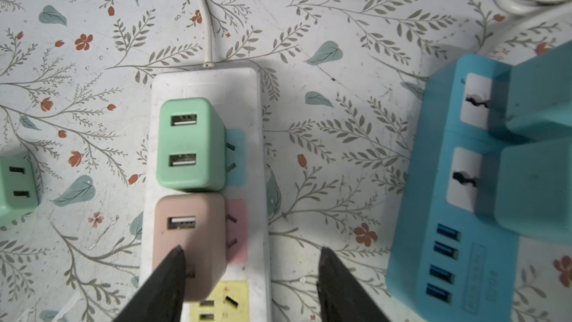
(1) If the white power strip gets picked up only if it is not closer to the camera than the plug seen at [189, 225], does the white power strip get picked up?
Options: no | yes
Solution: yes
(2) For a narrow frame that holds only half the photo, left or right, which half should go in so the plug is excluded?
Options: left | right
Solution: right
(3) Is `depth(the plug) - depth(the white power strip)` positive or negative?
Options: positive | negative
Solution: negative
(4) With y pointing up, when moving the mouse from the plug to the white power strip, is the vertical offset positive or negative?
Options: negative | positive
Solution: positive
